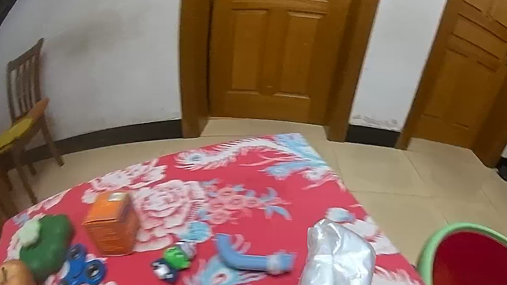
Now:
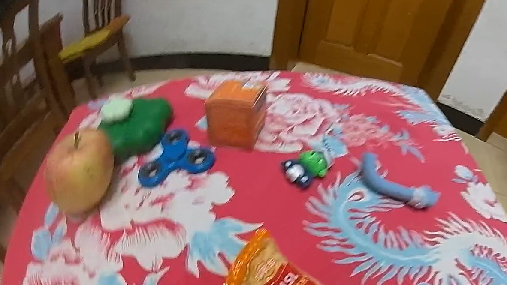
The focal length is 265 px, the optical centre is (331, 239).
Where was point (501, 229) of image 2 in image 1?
[384, 264]
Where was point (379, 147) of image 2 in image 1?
[243, 217]
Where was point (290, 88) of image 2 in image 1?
[165, 175]
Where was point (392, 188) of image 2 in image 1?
[249, 262]
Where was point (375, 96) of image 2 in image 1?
[246, 158]
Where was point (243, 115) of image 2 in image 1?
[111, 228]
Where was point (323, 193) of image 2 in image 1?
[189, 284]
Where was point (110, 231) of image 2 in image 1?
out of view
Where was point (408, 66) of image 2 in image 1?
[314, 97]
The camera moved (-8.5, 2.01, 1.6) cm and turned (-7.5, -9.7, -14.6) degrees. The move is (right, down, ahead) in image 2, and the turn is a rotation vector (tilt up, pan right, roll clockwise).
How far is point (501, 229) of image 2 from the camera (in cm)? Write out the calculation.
Same point in image 1: (384, 264)
Lens distortion: too large to triangulate
Estimated depth ≈ 23.5 cm
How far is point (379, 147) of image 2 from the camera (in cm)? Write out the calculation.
Same point in image 1: (243, 217)
Lens distortion: too large to triangulate
Estimated depth ≈ 25.7 cm
